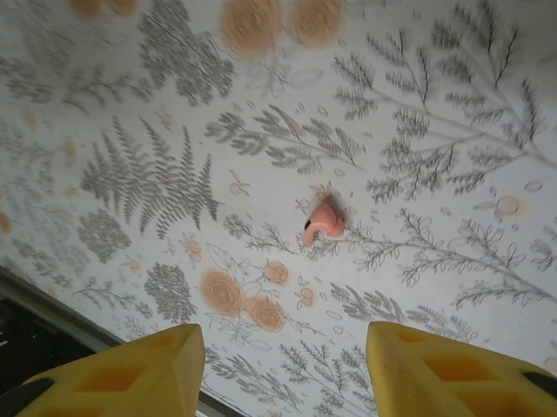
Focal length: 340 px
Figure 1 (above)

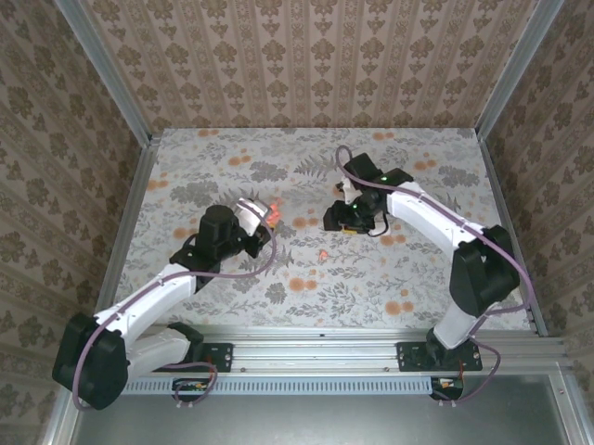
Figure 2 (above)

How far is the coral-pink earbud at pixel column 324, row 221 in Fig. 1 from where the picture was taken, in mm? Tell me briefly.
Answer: 199 millimeters from the camera.
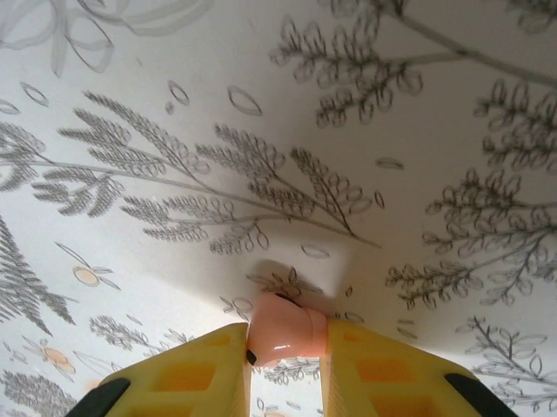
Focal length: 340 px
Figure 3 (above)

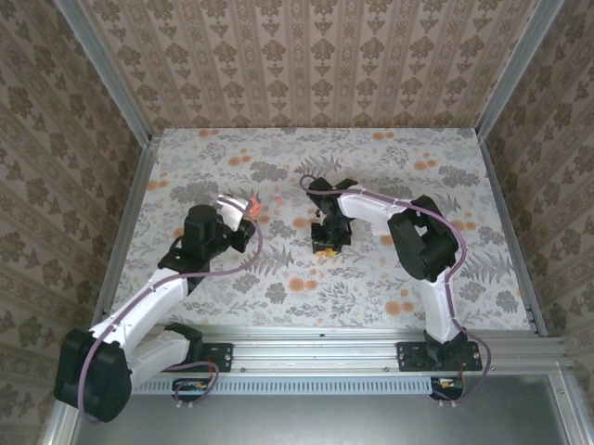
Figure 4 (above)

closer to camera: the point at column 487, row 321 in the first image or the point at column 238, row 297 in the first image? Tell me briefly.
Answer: The point at column 487, row 321 in the first image is in front.
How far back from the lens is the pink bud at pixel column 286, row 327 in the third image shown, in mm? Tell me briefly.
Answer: The depth is 81 millimeters.
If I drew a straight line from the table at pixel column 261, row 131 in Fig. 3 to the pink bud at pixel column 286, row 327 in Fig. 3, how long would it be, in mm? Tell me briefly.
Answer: roughly 47 millimeters
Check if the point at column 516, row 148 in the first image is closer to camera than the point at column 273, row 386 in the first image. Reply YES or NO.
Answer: YES.
